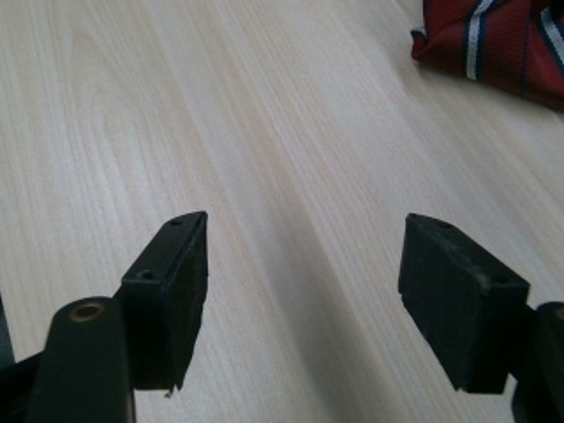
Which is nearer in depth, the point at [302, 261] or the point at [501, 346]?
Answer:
That would be the point at [501, 346].
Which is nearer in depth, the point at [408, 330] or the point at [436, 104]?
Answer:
That would be the point at [408, 330].
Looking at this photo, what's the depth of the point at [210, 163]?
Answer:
It's about 16.7 centimetres away.
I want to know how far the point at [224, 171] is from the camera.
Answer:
It's about 16.5 centimetres away.
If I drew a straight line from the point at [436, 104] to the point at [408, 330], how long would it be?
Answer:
roughly 9.5 centimetres
